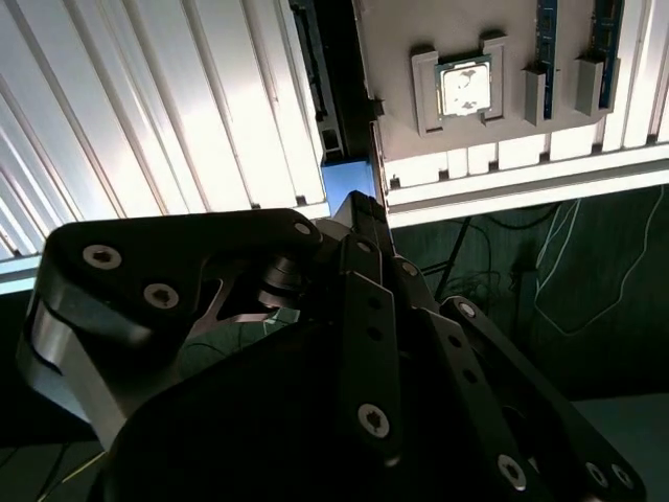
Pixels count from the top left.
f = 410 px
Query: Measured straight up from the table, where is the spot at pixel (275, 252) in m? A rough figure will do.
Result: 0.23 metres.
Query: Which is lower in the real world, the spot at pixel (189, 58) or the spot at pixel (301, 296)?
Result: The spot at pixel (189, 58).
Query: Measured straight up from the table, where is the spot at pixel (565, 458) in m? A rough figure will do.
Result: 0.27 metres.
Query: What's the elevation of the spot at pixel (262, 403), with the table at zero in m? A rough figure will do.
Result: 0.28 metres.
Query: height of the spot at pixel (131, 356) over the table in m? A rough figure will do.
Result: 0.27 metres.
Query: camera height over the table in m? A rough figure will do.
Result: 0.32 metres.
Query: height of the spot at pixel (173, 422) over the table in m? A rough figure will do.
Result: 0.28 metres.
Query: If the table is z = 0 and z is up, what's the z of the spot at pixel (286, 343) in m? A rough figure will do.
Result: 0.26 metres.
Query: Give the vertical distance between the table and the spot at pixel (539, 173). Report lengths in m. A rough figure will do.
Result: 0.00 metres.
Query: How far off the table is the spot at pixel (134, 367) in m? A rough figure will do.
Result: 0.27 metres.
